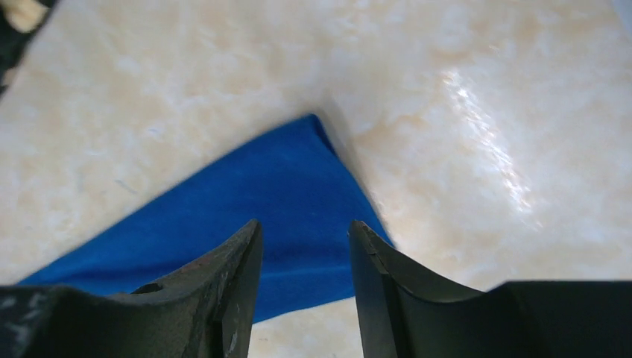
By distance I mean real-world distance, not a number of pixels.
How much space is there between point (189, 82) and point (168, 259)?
0.533 feet

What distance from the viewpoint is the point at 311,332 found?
287 mm

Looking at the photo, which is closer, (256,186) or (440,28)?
(440,28)

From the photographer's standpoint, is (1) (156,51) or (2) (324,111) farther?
(1) (156,51)

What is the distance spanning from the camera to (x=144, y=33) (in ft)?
0.843

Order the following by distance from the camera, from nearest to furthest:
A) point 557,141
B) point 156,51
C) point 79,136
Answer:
point 557,141, point 156,51, point 79,136

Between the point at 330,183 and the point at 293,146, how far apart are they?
0.039 m

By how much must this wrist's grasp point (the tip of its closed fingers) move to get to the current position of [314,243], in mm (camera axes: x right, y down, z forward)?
(3, 30, 114)

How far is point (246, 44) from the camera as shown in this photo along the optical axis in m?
0.238

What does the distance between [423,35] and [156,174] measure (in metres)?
0.244

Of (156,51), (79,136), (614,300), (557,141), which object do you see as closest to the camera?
(614,300)

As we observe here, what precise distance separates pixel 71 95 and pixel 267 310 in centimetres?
26.5

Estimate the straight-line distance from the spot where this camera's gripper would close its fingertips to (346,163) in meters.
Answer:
0.102

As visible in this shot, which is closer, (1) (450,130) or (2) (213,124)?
(1) (450,130)

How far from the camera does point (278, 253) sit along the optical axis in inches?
10.82

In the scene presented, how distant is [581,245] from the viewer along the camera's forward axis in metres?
0.214

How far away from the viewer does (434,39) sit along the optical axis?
0.677 ft

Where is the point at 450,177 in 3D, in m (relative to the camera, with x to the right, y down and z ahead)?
(0.094, -0.003, 0.225)

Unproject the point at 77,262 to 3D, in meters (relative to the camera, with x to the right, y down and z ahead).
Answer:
(-0.249, 0.085, 0.333)

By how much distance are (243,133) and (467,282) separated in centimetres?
20.6

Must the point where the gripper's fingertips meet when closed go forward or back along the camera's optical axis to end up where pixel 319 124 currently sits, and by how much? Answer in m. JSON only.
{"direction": "forward", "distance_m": 0.086}

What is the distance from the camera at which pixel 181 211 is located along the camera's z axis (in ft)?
0.941

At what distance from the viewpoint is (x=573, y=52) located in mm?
190

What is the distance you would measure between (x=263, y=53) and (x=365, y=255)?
186 millimetres

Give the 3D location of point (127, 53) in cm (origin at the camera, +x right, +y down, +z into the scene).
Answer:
(-15.7, -10.6, 26.5)

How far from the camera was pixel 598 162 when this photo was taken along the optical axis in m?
0.200

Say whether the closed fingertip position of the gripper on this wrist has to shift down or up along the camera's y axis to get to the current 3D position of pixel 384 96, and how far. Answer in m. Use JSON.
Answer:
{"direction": "up", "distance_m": 0.079}
